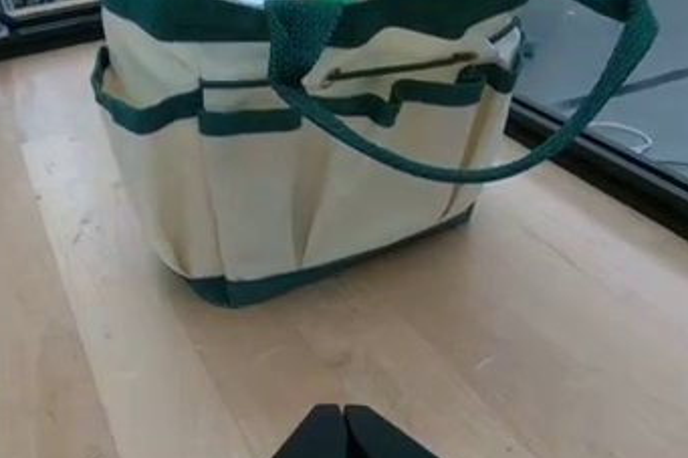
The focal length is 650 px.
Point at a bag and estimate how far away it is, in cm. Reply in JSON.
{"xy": [307, 111], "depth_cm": 21.6}
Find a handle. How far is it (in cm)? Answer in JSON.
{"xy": [303, 19], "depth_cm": 21.1}
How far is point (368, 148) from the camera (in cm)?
22.4
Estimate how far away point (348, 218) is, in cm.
29.9
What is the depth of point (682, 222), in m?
0.337
